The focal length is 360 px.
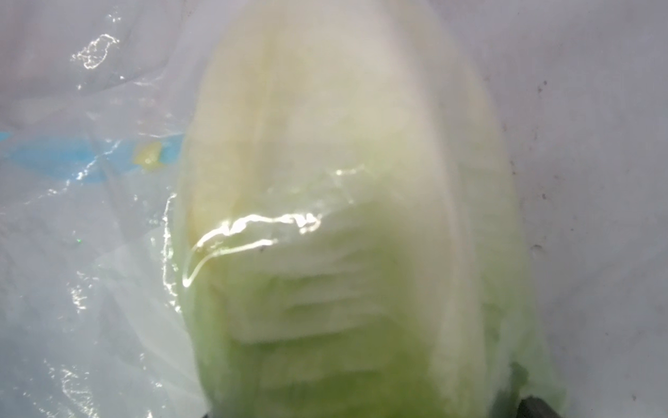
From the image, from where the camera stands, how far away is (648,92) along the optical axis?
0.352 ft

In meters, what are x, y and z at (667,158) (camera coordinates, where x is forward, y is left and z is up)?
(0.104, -0.108, 0.015)

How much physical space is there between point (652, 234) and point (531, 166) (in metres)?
0.043

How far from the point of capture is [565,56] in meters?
0.120

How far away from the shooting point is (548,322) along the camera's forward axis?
0.393 feet

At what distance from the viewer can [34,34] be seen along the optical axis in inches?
11.59

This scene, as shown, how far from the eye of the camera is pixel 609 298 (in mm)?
111

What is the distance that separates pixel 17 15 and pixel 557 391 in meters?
0.424

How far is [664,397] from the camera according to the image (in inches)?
4.03

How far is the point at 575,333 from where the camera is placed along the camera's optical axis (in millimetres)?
116

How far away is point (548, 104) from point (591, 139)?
0.061 feet

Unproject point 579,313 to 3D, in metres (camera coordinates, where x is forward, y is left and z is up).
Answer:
(0.115, -0.086, -0.034)

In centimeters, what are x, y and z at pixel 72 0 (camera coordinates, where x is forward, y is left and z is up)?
(27.1, 17.7, 13.3)

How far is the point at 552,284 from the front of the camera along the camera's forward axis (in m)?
0.120

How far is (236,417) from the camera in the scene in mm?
86

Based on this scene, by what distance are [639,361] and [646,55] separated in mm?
95
